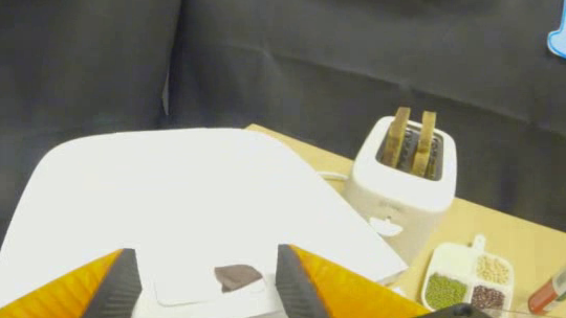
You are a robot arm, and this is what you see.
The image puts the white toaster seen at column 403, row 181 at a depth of 15.7 in.
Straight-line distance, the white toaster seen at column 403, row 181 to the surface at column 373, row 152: 2.8 in.
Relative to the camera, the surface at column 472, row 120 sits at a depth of 27.4 in.
